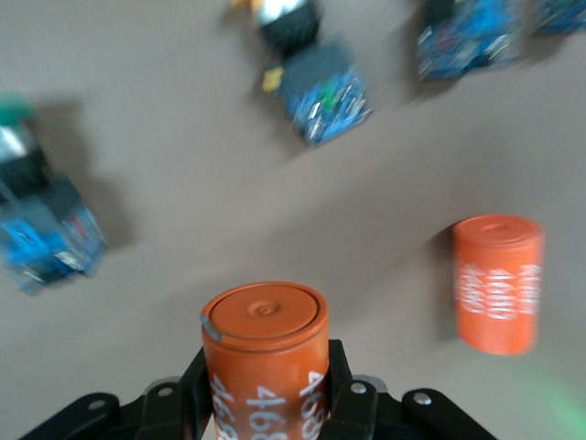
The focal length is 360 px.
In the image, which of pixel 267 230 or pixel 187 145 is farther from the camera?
pixel 267 230

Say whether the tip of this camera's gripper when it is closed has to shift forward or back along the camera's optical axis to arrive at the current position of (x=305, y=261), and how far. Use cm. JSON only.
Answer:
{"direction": "forward", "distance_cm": 5.7}

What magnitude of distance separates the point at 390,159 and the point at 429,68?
0.175ft

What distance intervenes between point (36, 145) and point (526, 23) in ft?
0.87

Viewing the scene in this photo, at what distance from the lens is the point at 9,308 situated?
192mm

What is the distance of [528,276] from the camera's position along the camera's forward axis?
0.21 meters

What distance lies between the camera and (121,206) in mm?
189

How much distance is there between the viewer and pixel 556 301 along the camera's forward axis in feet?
0.92

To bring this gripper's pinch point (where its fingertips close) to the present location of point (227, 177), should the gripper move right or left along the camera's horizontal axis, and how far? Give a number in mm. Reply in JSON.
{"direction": "left", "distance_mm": 27}

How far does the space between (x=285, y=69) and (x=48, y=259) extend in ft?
0.45

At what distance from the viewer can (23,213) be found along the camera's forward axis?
14.8 centimetres

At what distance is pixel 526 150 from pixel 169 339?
25.9 centimetres

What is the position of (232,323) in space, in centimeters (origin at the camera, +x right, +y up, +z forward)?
(-2.1, -3.3, 11.8)

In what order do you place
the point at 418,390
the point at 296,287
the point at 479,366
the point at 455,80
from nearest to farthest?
the point at 418,390, the point at 296,287, the point at 455,80, the point at 479,366

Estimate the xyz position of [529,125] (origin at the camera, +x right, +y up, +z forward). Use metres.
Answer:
(0.150, 0.063, 0.226)

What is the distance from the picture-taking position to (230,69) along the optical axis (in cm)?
18.0

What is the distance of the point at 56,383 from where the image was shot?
0.21 meters

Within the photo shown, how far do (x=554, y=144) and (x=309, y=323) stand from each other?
22.3 centimetres

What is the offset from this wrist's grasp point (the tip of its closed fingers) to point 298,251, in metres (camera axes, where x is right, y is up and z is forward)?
(0.012, 0.045, 0.054)

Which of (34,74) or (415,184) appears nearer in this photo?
(34,74)

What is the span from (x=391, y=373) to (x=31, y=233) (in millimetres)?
243

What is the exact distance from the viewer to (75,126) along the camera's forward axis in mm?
173

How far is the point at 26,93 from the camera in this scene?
164 mm

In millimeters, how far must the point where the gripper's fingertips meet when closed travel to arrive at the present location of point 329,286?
77

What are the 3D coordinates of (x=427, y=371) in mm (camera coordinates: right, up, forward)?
(102, -114, 273)

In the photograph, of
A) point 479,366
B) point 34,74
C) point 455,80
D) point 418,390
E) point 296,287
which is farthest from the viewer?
point 479,366

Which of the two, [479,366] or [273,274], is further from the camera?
[479,366]
